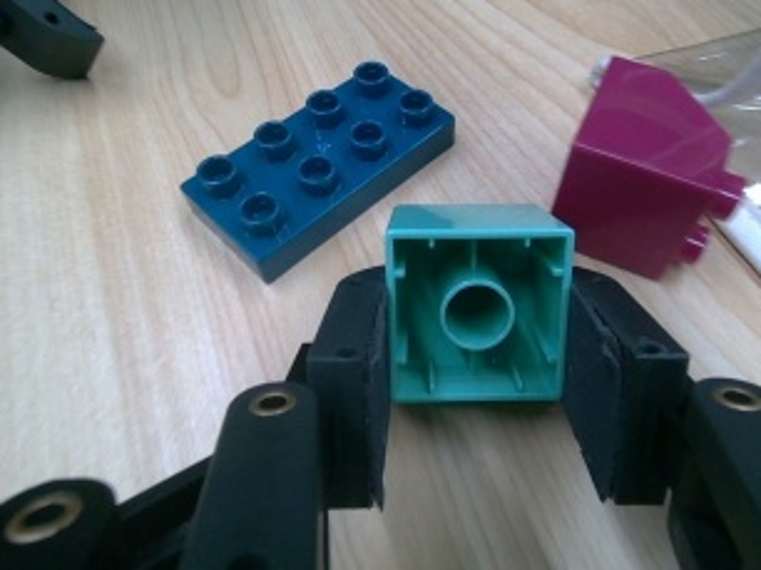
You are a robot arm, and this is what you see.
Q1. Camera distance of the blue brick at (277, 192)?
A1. 13 centimeters

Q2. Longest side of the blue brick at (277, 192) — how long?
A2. 6 centimeters

